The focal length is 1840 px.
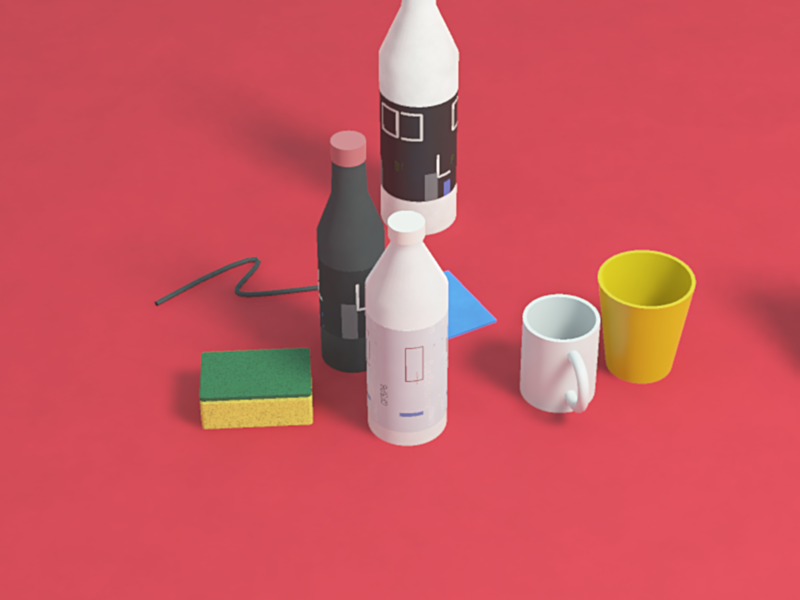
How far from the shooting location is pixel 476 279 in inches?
70.23

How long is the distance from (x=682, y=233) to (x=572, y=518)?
42.7 centimetres

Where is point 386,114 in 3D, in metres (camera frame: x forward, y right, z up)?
(1.775, -0.013, 0.179)

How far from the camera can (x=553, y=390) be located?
1614 mm

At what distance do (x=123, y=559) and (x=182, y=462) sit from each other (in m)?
0.12

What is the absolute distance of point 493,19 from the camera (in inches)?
86.19

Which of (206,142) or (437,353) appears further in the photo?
(206,142)

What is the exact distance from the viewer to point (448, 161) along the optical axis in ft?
5.92

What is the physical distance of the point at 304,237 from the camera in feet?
6.04

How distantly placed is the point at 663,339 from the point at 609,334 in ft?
0.16

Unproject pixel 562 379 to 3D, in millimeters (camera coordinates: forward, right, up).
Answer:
(1605, 141, -69)

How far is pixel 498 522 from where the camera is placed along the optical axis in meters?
1.52

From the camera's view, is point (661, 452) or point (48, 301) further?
point (48, 301)

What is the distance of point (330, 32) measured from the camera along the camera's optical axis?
2.17 meters

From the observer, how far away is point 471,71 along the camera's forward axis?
209.4 centimetres

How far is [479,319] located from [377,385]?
19.5 centimetres

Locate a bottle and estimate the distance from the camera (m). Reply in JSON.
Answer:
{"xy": [406, 337], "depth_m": 1.522}

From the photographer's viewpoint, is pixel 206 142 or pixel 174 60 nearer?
pixel 206 142
